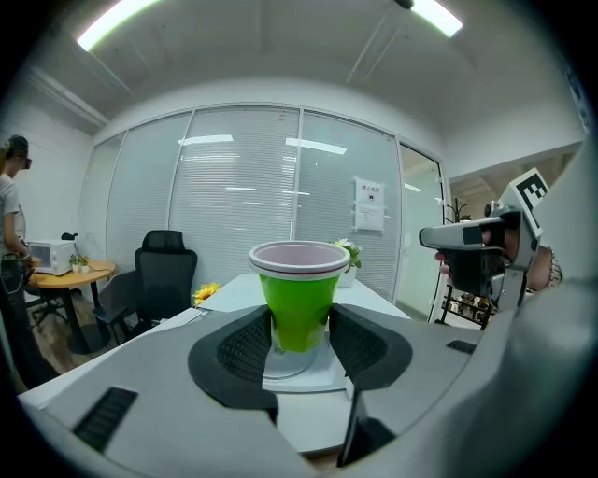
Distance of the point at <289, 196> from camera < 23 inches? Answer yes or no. no
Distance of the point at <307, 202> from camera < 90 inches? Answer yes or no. yes
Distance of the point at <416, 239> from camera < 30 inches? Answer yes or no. no
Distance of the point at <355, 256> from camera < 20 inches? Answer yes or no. yes
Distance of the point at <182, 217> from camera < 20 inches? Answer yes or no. no
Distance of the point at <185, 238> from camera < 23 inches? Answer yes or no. no
